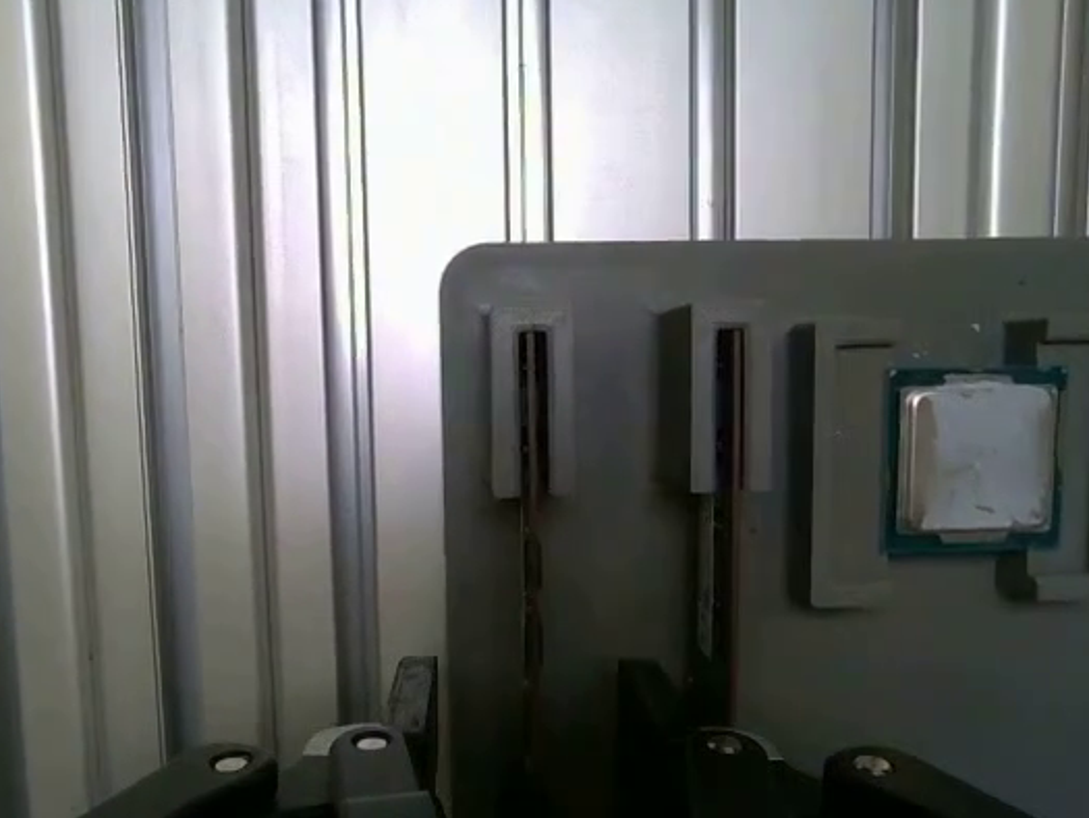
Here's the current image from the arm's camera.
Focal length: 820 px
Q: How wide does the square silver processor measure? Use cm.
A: ~3.2 centimetres
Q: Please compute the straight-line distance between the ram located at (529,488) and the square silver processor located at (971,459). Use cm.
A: ~8.8 centimetres
